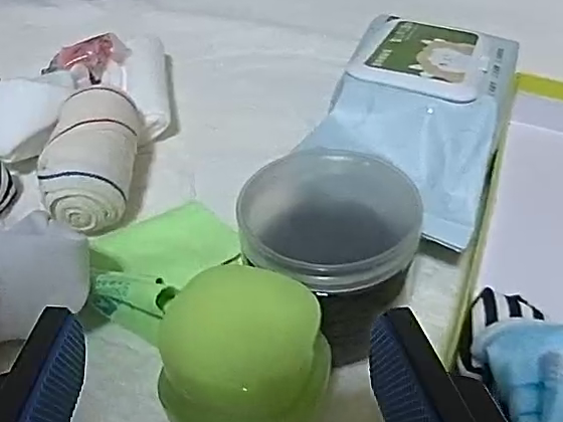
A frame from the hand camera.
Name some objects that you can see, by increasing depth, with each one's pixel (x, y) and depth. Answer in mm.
black striped cloth: [490, 306], 213 mm
clear plastic container: [346, 225], 218 mm
wet wipes pack: [431, 100], 263 mm
green cloth: [137, 267], 280 mm
rolled bandage: [85, 168], 290 mm

